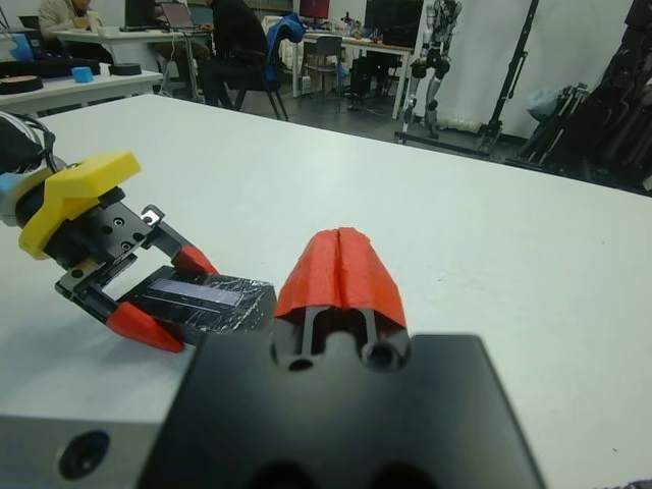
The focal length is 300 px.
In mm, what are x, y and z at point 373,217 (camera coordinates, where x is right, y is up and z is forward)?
(51, 63, 413)

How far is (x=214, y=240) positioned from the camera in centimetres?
34.5

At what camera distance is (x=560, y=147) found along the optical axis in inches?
72.67

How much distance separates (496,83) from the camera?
9.178ft

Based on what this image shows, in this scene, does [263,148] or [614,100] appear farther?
[614,100]

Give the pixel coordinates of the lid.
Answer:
[199, 297]

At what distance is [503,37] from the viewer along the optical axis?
258.9 cm

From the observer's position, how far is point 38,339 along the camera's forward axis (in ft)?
0.75

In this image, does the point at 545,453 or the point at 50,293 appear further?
the point at 50,293

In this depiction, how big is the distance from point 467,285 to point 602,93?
1.96 metres

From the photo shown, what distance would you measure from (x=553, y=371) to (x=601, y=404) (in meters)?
0.04

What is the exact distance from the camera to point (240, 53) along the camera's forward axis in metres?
2.38

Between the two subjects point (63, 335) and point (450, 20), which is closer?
point (63, 335)

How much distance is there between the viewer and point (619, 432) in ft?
0.69

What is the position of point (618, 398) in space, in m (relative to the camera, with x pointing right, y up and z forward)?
(0.221, -0.105, 0.231)

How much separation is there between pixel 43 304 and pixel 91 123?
53.2 centimetres

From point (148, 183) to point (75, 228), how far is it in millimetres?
282

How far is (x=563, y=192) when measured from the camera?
1.741 feet
